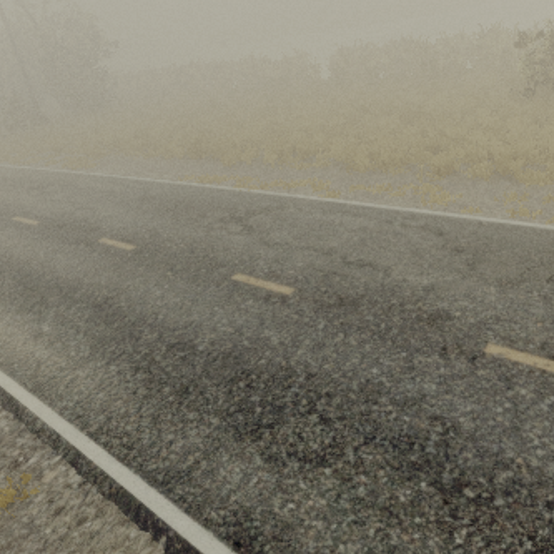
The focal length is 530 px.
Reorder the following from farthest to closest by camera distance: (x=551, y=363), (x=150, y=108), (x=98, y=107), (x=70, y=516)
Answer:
(x=98, y=107) → (x=150, y=108) → (x=70, y=516) → (x=551, y=363)

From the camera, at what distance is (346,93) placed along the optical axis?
75.3ft

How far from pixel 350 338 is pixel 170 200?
30.2 ft

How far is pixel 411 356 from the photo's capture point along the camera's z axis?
22.0 ft

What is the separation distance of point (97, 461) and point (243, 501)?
218cm

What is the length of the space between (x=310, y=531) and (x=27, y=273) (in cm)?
989

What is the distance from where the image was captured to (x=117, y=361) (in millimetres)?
8610

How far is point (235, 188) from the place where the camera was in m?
15.0

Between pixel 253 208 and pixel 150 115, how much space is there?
19031 millimetres

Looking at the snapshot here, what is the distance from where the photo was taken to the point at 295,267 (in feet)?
31.8

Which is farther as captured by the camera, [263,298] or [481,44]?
[481,44]

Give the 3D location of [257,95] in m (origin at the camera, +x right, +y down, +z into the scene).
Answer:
(-0.89, -9.40, 27.38)

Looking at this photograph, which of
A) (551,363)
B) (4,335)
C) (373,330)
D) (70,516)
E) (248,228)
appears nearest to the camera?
(551,363)

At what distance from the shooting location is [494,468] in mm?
5001

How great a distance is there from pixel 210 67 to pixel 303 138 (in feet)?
71.3

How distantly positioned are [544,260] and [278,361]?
4.39 metres

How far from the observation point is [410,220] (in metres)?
10.4

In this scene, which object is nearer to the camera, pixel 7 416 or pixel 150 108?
pixel 7 416

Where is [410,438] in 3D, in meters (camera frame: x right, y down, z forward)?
(1.45, 1.71, 5.63)

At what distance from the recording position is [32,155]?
27510 millimetres

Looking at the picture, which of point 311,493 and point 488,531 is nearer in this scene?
point 488,531

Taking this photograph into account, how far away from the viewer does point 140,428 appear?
7.15 meters
